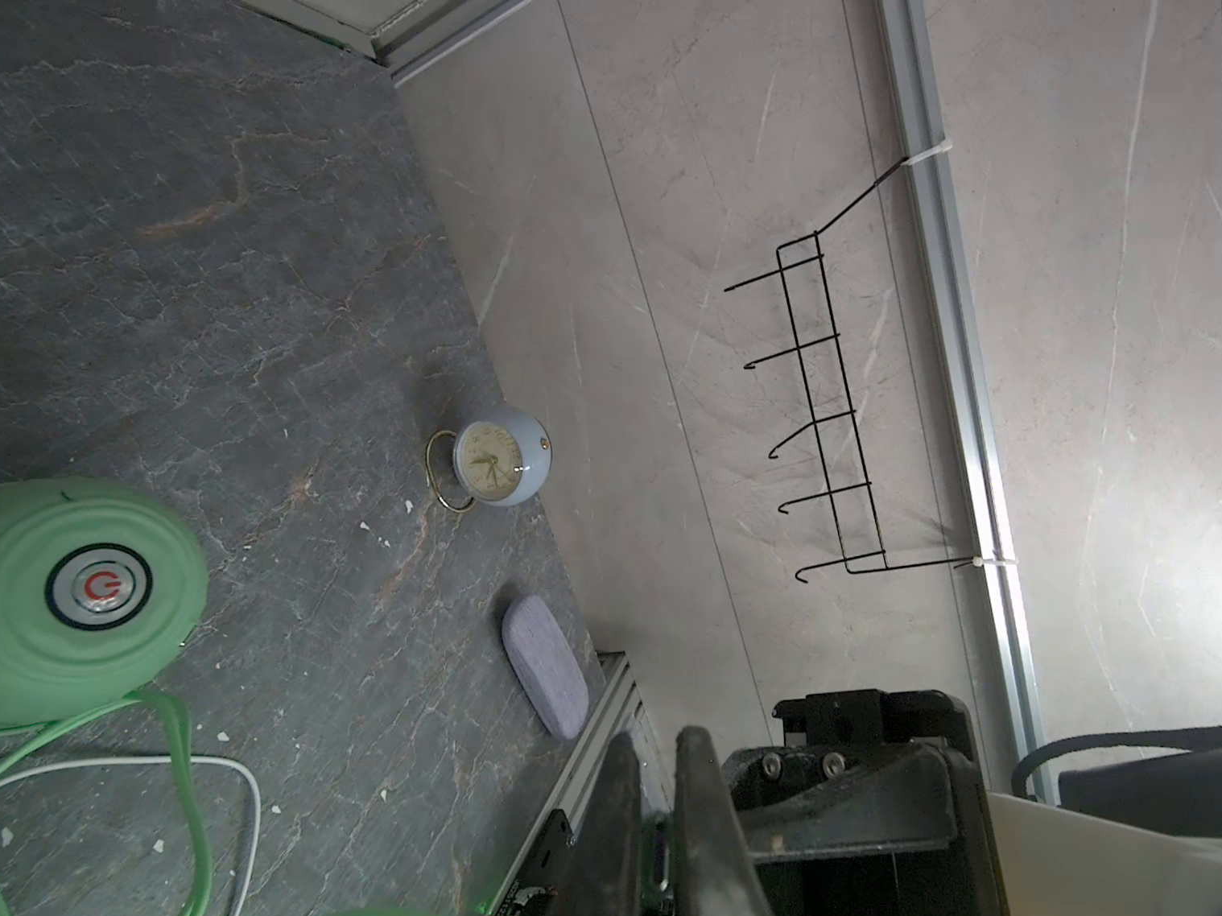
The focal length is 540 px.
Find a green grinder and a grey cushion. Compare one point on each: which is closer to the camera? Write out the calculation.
Green grinder: at (46, 578), depth ≈ 18.4 cm
Grey cushion: at (534, 641), depth ≈ 53.9 cm
Compare the depths: 18.4 < 53.9
Closer: green grinder
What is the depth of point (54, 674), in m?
0.184
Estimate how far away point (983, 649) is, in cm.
60.3
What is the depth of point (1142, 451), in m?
0.502
